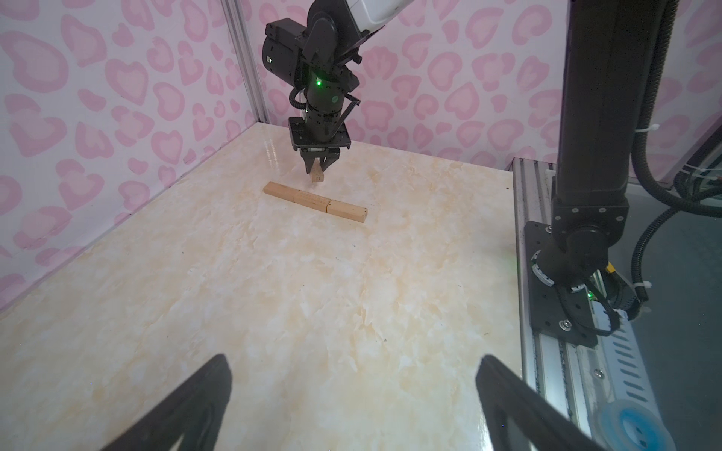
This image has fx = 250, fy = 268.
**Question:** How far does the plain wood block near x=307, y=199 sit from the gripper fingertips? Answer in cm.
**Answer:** roughly 42.9 centimeters

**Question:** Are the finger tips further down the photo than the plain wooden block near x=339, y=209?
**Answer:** yes

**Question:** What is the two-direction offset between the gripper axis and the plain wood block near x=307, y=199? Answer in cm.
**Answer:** left 9.2 centimeters; down 9.9 centimeters

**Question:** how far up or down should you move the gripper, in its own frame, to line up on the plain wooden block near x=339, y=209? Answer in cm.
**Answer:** down 10.7 centimeters

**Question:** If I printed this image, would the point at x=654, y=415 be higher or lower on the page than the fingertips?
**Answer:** lower

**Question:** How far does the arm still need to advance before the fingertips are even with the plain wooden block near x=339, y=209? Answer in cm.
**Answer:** roughly 38.2 centimeters

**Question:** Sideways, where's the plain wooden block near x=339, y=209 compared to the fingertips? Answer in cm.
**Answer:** left 2.6 centimeters

